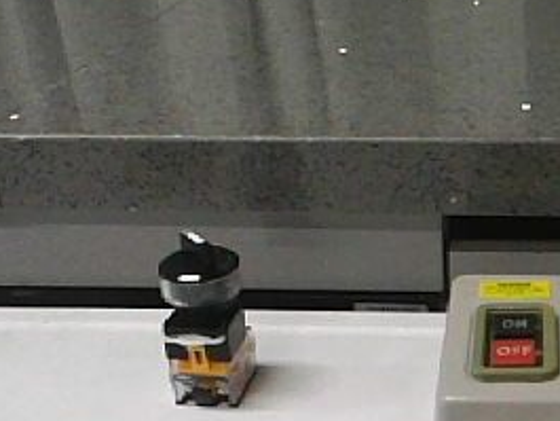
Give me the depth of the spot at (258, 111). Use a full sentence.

Measured from the camera, the spot at (258, 111) is 54.1 cm away.

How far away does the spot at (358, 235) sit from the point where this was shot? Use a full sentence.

The estimated depth of the spot at (358, 235) from the camera is 52.0 cm.

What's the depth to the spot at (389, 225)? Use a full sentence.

The spot at (389, 225) lies at roughly 51.0 cm from the camera.

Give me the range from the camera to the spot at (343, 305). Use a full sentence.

Looking through the camera, the spot at (343, 305) is about 54.2 cm away.

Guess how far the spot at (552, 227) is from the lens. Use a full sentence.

From the lens, the spot at (552, 227) is about 50.1 cm away.

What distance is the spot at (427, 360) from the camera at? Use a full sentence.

The spot at (427, 360) is at a depth of 48.3 cm.

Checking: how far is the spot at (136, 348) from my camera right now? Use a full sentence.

The photo places the spot at (136, 348) at a depth of 51.9 cm.

